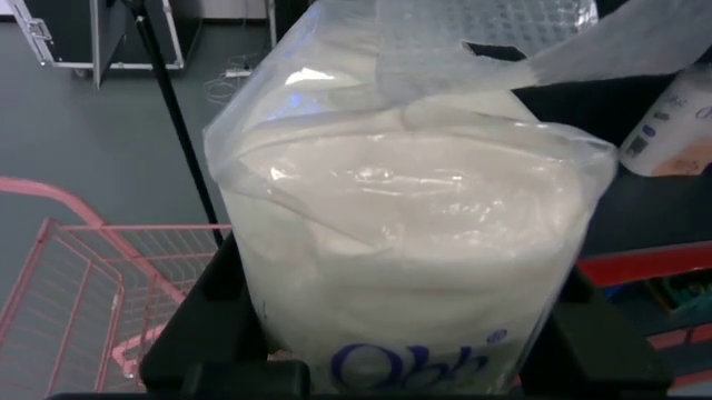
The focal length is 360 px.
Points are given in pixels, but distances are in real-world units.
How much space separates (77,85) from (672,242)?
111.14 inches

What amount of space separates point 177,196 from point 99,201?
1.078 ft

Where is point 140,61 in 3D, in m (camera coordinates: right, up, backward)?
(-1.280, 0.856, -2.167)

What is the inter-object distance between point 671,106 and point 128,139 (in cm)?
221.2

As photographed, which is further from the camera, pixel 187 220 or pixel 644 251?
pixel 187 220

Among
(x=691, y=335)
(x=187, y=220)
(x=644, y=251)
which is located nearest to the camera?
(x=644, y=251)

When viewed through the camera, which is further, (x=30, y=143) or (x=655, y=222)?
(x=30, y=143)

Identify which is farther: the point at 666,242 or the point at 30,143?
the point at 30,143

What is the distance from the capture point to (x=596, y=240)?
0.503 meters

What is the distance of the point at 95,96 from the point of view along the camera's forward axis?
213.9 centimetres

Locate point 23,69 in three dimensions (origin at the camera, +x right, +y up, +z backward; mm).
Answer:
(-2049, 840, -2252)

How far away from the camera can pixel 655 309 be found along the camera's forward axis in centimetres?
96.3

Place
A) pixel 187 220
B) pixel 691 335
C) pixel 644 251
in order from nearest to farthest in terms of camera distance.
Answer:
pixel 644 251, pixel 691 335, pixel 187 220

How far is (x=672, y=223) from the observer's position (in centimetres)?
55.3

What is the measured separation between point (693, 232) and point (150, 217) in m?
1.793

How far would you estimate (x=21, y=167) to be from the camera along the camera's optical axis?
1.752 metres

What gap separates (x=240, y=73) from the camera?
2.481m

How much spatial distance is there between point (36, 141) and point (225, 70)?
1157 mm

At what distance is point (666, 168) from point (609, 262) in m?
0.281

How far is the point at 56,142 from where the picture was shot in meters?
1.876

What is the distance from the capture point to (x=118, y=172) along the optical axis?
179.9 centimetres

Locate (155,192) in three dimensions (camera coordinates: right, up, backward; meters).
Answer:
(-0.955, 0.060, -1.738)

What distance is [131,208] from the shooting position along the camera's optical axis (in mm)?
1666
